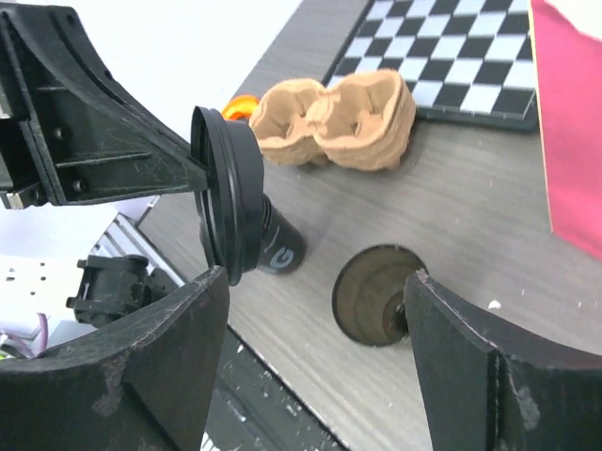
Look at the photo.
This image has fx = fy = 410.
<question>Which is the more distant of the surface at [142, 144] and the surface at [293, 333]? Tell me briefly.</question>
<answer>That's the surface at [293, 333].</answer>
<question>How long would a straight line from the surface at [529, 259] to the surface at [463, 192] be? Tell me briefly.</question>
<answer>10.1 centimetres</answer>
<question>Give me the direct distance from the surface at [293, 333] to the surface at [229, 328]. Tell me briefly.</question>
<answer>Approximately 10.2 centimetres.</answer>
<question>Looking at this photo, what's the depth of the surface at [229, 328]? Tell me briefly.</question>
<answer>I'd estimate 53.4 centimetres.</answer>
<question>What's the distance from my viewpoint to the surface at [529, 259]? Tell me briefly.</question>
<answer>I'd estimate 36.5 centimetres.</answer>
